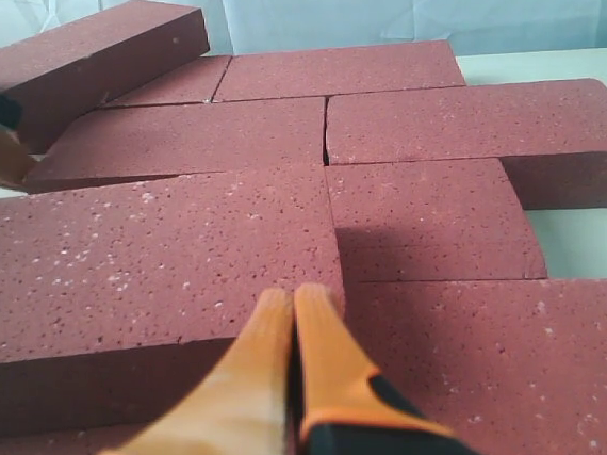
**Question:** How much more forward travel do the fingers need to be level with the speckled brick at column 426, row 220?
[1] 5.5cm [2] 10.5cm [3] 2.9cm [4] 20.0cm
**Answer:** [4]

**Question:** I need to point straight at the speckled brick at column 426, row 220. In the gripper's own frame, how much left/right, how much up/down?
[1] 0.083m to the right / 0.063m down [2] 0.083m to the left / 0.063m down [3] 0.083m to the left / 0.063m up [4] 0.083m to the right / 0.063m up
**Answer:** [1]

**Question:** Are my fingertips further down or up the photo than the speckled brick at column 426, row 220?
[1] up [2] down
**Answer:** [2]

